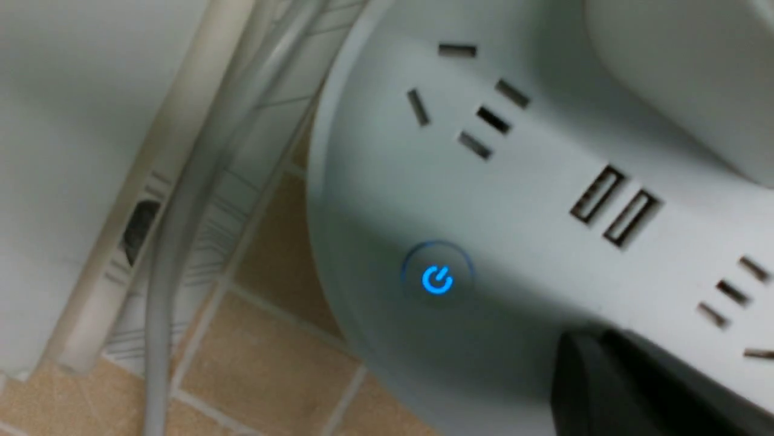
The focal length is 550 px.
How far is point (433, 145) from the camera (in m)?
0.116
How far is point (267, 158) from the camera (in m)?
0.147
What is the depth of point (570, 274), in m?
0.119
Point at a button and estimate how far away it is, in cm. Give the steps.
Position in the image: (436, 273)
Edge pixels: (401, 273), (473, 273)
Span in pixels = 473 - 401 = 72 px
Actual span ≈ 1.6 cm
Distance from the camera = focal length * actual span / span in pixels = 550 * 1.6 / 72 = 12.2 cm
